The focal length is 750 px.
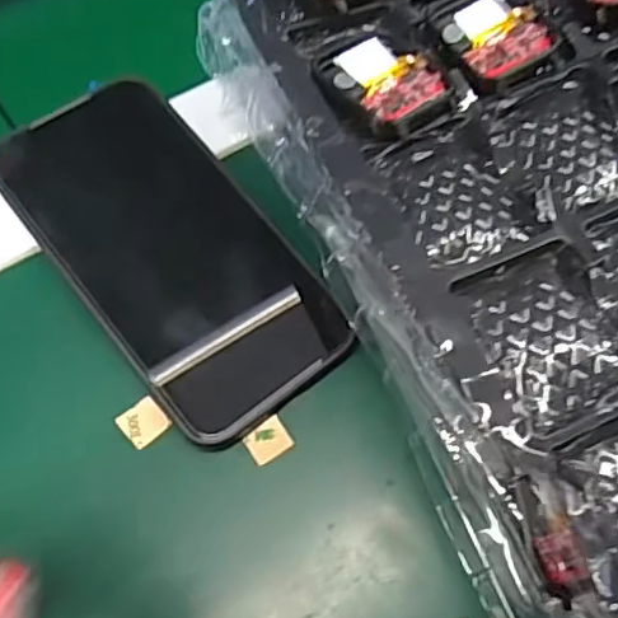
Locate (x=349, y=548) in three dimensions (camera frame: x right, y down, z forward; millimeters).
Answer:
(16, 88, 277)

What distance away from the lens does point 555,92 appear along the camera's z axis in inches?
10.12

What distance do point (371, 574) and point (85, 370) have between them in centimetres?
13.3

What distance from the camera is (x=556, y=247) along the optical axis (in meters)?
0.225

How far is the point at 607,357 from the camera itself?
8.21 inches

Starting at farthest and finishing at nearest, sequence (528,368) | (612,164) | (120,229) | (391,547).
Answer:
(120,229), (391,547), (612,164), (528,368)

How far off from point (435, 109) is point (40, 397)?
0.180m

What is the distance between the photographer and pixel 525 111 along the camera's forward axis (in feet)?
0.832

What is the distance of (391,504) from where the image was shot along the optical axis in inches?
11.06

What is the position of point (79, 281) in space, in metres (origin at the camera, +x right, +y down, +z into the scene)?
(-0.088, -0.011, 0.305)

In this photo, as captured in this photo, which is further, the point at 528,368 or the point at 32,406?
the point at 32,406

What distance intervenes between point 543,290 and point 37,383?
7.57 inches

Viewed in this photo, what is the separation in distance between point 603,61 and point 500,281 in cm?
9.8

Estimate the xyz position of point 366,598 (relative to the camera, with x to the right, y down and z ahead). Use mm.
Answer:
(21, 103, 266)

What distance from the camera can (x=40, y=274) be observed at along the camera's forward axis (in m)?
0.318

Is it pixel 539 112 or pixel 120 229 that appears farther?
pixel 120 229

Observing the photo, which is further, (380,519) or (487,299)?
(380,519)

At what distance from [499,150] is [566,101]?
0.035 meters

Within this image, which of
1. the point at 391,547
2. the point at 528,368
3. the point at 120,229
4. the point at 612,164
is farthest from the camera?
the point at 120,229

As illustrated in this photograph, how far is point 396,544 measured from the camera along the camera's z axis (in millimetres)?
274

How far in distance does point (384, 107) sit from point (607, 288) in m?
0.093

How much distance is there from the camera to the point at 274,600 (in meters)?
0.271

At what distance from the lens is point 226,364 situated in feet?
0.955
